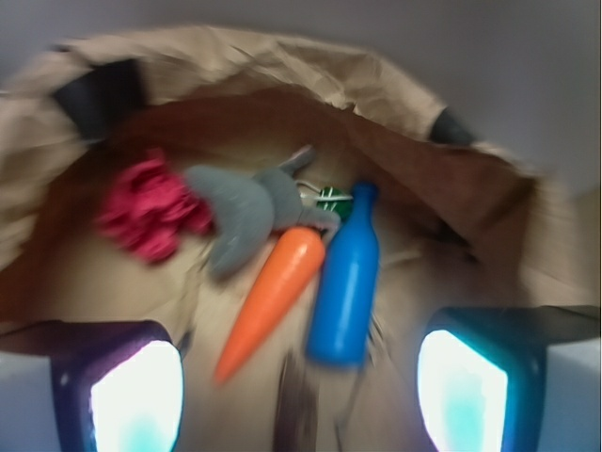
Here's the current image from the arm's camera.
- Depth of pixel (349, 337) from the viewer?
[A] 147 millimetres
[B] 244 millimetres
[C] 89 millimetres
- A
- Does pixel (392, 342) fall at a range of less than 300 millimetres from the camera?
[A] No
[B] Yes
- B
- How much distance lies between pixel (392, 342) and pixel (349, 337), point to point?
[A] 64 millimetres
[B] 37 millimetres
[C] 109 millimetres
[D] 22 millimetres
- B
